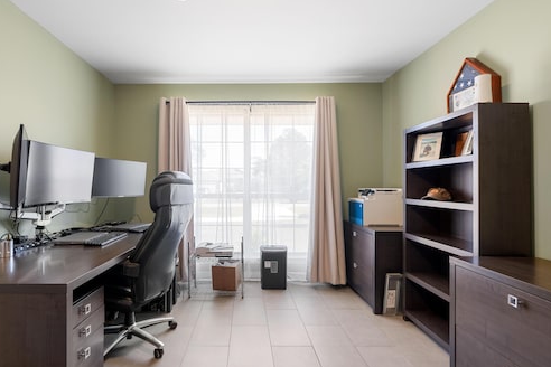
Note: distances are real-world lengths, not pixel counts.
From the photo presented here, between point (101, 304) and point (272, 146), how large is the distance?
2540mm

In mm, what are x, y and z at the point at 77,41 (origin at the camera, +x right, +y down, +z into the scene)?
(-1797, -1287, 2538)

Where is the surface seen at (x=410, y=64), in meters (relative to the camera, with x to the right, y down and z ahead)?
(1.40, -1.26, 3.36)

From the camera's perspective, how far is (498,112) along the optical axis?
2.00 meters

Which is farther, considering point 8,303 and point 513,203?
point 513,203

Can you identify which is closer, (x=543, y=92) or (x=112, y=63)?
(x=543, y=92)

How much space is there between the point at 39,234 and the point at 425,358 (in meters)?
2.89

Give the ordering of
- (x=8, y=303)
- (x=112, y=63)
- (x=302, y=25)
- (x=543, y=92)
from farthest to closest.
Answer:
(x=112, y=63) > (x=302, y=25) > (x=543, y=92) > (x=8, y=303)

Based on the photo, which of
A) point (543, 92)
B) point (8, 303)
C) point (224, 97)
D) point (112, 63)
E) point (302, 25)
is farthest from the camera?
point (224, 97)

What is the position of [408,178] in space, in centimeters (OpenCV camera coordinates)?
(117, -5, 285)

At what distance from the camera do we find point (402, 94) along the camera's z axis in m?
3.50

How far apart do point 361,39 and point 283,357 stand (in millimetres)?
2697

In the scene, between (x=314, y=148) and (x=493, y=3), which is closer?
(x=493, y=3)

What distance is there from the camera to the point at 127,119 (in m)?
3.56

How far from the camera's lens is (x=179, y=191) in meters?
1.98

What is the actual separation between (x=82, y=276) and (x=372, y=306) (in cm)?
259

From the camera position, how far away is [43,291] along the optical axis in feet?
3.91

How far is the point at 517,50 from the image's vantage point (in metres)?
2.12

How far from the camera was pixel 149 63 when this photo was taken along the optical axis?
3.06 metres

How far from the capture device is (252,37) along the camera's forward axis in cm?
263

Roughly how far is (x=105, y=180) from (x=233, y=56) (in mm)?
1754

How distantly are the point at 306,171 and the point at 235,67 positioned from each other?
1469mm

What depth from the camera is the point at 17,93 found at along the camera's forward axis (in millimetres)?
1978
